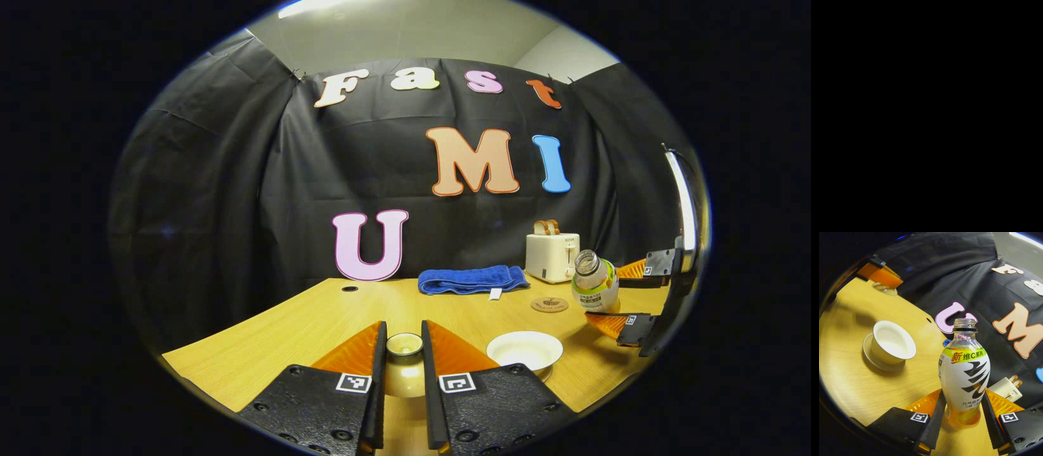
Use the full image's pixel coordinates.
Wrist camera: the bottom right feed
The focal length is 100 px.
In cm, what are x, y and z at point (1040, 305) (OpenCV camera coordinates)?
(85.4, -40.8, 37.9)

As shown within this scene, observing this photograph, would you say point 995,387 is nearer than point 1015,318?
Yes

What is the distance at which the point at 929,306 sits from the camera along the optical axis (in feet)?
2.841

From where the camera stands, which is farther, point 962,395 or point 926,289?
point 926,289

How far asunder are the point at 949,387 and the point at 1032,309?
908 mm

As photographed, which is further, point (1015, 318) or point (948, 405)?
point (1015, 318)

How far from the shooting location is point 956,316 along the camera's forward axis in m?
0.771

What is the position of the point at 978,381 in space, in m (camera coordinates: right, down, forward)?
(0.041, 0.039, 0.078)

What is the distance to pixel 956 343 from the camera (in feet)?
0.305

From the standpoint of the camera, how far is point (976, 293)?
2.271 feet

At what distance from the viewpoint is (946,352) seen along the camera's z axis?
0.092m

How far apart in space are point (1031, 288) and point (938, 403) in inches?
45.29

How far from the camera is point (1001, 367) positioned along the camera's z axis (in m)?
0.529

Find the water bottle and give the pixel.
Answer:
(964, 372)

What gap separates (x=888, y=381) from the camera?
0.625ft

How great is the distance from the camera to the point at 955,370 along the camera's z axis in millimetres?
81

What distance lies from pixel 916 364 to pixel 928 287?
3.053 feet

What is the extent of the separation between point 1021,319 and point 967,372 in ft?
2.537
